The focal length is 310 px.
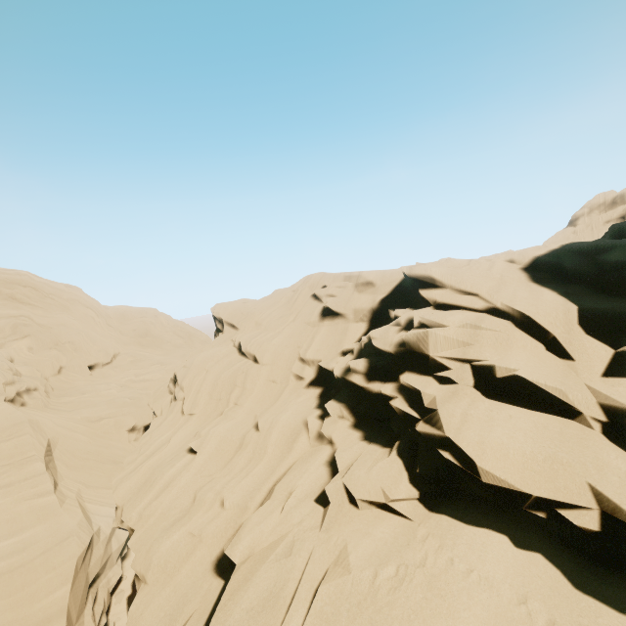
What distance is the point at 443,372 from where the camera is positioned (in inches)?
199

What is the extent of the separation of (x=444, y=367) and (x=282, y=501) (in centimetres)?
354

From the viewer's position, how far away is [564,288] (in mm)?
5730

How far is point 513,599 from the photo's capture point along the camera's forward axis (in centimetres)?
310

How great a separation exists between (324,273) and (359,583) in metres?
11.0

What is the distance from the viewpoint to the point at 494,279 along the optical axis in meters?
6.41

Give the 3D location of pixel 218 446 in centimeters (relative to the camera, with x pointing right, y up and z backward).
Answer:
(-251, -355, -833)

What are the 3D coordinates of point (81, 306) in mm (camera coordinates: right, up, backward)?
(-26999, 742, -36531)

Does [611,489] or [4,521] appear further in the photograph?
[4,521]

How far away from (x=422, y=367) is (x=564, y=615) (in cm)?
327

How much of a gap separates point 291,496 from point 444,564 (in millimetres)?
2533

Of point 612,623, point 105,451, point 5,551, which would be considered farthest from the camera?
point 105,451

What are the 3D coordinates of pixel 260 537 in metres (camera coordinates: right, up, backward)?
(-0.80, -3.45, -4.80)

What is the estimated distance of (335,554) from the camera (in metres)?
4.09

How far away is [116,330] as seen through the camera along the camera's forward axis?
40.2 meters

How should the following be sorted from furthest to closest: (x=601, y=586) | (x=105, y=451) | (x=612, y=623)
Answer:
1. (x=105, y=451)
2. (x=601, y=586)
3. (x=612, y=623)

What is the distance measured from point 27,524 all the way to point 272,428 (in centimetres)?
1606

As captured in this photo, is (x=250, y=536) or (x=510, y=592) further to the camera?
(x=250, y=536)

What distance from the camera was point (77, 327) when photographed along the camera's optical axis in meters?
33.3

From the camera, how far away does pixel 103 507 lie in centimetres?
1959

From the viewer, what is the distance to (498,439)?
3.75 m

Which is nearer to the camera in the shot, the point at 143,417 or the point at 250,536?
the point at 250,536

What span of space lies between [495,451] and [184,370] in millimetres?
11396
